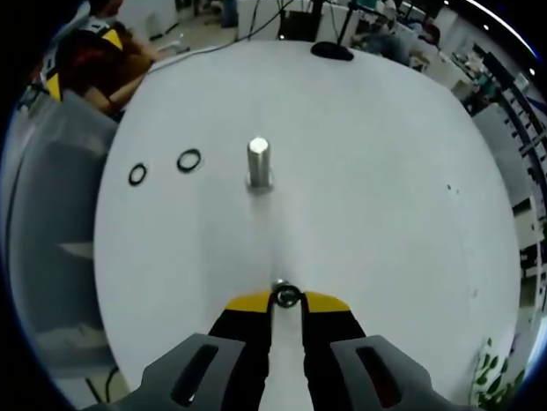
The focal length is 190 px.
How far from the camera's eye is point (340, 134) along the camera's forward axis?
9.45 inches

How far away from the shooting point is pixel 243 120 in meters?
0.24

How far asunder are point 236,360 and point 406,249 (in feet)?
0.75

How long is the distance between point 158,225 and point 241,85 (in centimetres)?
25.5

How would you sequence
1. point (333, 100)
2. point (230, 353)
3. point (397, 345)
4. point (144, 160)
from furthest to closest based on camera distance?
point (333, 100), point (144, 160), point (397, 345), point (230, 353)

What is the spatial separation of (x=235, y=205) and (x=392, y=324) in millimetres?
231

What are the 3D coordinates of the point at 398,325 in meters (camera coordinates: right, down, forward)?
(0.150, 0.144, 0.154)

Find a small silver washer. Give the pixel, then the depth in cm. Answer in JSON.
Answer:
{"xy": [285, 296], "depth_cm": 11.3}

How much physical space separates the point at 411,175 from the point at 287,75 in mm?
276

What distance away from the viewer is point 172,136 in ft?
0.74

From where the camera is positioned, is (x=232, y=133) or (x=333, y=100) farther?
(x=333, y=100)

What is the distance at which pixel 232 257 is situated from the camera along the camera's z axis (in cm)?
17.8

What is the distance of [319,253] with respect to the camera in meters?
0.18

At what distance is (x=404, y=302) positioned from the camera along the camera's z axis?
0.16 m

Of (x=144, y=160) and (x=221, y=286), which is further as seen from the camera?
(x=144, y=160)

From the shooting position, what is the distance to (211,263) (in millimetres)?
174

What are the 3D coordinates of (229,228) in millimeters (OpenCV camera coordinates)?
(-45, 24, 187)

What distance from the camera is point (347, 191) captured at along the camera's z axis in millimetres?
209
